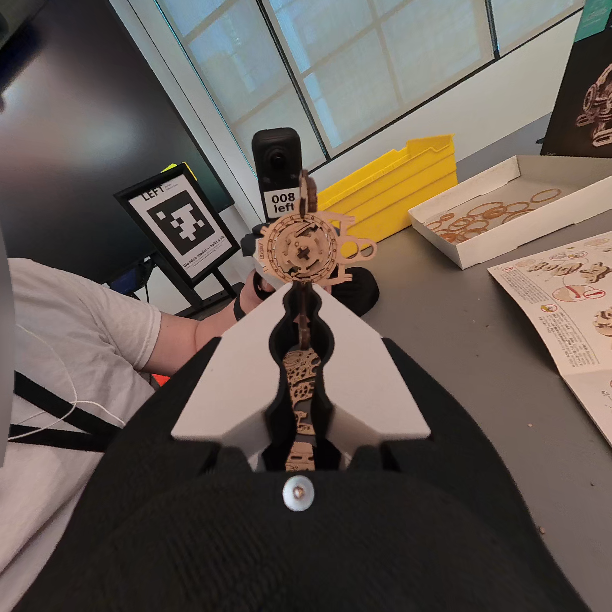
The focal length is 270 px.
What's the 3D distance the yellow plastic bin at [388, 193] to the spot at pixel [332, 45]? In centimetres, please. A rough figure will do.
~268 centimetres

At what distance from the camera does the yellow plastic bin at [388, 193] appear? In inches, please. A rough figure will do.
~17 inches

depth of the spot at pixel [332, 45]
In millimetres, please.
~2239 millimetres

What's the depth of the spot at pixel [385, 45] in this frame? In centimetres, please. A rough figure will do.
~223 centimetres

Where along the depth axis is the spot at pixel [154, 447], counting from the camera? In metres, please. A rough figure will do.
~0.06 metres

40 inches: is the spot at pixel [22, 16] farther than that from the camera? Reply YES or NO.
YES

